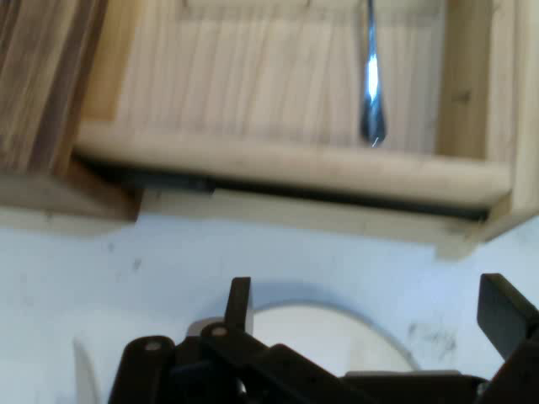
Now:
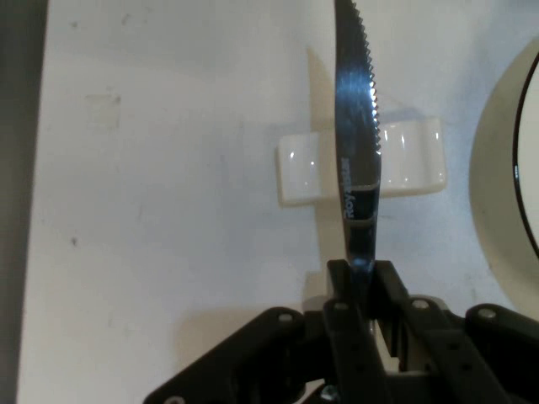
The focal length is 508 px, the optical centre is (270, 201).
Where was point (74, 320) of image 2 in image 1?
out of view
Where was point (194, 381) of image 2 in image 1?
on the gripper
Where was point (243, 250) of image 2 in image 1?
out of view
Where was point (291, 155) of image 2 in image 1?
out of view
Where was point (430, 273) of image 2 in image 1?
out of view
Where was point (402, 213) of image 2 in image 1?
out of view
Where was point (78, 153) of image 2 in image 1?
out of view
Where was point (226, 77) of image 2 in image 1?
[23, 368]
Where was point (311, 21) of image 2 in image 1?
[79, 331]
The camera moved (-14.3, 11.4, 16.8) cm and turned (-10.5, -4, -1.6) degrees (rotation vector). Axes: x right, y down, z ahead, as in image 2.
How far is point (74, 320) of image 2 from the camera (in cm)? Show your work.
In image 1: out of view, so can't triangulate
Estimated depth ~ 26.7 cm
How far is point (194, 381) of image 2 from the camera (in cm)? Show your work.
In image 1: it moves with the camera, so can't triangulate
Estimated depth ~ 10.7 cm
